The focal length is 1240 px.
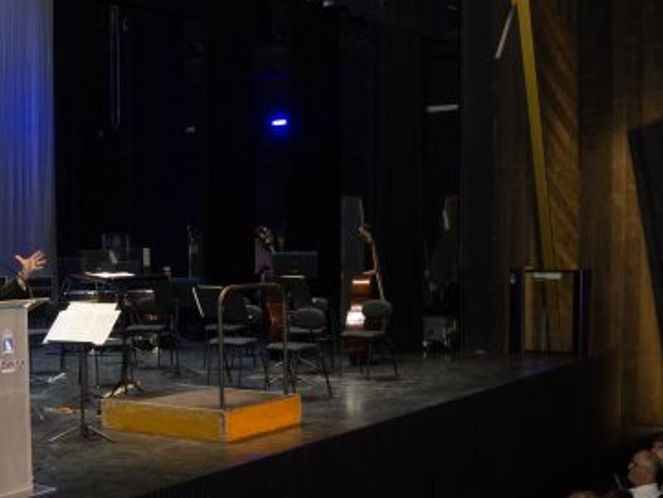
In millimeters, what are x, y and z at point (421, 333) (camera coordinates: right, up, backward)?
(1015, -962, -14073)

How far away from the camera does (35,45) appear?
606 inches

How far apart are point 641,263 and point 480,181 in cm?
242

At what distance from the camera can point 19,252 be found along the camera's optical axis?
49.8 ft

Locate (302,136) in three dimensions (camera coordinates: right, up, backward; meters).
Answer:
(-0.38, 1.43, -16.10)

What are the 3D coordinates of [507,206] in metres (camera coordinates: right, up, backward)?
(1.77, 0.41, -12.66)

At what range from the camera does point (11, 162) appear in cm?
1493

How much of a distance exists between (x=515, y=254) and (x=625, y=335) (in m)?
1.79

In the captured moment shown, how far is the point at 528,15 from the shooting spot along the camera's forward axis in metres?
12.6

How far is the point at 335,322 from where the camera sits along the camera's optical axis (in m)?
14.1

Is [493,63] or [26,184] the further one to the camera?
[26,184]

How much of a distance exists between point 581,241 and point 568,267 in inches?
12.7

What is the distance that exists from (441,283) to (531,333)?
330cm

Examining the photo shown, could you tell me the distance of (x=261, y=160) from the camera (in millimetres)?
23739

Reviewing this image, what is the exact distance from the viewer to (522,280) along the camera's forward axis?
1271cm

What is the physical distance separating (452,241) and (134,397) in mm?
9111

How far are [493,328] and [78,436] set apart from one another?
6.09 metres

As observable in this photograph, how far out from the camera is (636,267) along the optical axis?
13.7 metres

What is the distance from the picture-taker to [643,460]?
7233 millimetres
